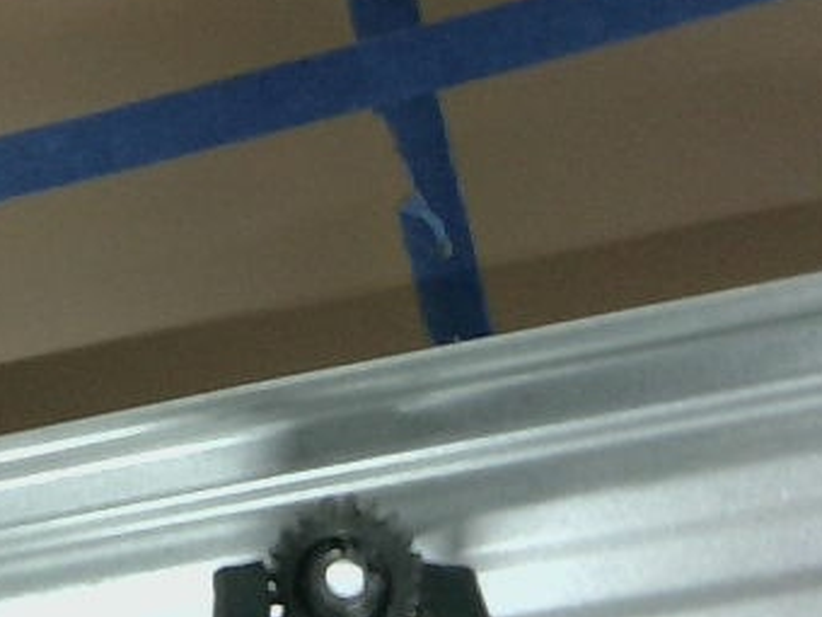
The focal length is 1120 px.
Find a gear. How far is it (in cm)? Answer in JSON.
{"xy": [344, 567], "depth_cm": 16.3}
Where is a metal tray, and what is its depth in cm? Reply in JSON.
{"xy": [731, 506], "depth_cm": 16.5}
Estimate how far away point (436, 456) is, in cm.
17.0
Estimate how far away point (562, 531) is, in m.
0.168
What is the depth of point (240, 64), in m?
0.172
